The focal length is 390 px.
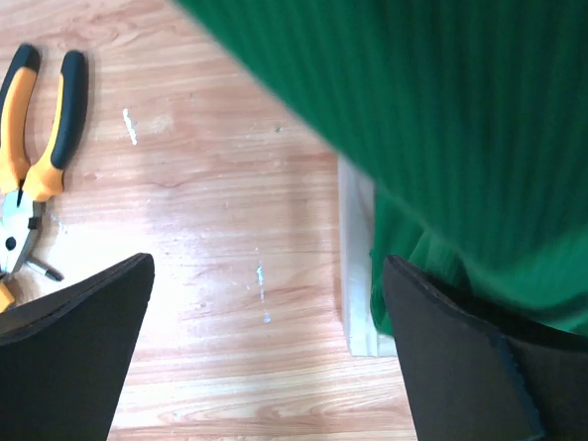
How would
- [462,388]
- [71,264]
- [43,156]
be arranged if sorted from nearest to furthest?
[462,388] < [43,156] < [71,264]

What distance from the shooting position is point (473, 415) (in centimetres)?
8.2

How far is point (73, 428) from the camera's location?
9.4cm

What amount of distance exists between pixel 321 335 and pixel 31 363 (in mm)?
220

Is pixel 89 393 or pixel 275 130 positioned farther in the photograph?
pixel 275 130

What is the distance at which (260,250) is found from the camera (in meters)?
0.276

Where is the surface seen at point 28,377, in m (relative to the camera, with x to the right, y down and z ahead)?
(-0.054, 0.032, 0.077)

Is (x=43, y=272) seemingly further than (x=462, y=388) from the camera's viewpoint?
Yes

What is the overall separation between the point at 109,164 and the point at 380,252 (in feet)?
0.660

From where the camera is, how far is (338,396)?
0.280m

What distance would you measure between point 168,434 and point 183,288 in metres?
0.113

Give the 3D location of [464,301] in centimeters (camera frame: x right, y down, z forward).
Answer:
(4.3, 2.1, 9.9)

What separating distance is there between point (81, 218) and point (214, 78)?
5.58 inches

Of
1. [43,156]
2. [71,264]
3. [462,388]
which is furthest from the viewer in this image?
[71,264]

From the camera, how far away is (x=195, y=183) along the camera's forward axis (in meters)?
0.274

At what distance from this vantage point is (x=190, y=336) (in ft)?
0.926

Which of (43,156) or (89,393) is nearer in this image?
(89,393)

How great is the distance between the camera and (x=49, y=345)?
0.273 feet

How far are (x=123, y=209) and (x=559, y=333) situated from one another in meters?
0.269

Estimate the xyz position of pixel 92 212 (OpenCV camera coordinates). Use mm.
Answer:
(-149, -6, 279)

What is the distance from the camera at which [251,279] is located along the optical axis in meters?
0.278

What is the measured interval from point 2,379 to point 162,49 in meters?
0.254

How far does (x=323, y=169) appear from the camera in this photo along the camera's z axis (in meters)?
0.270
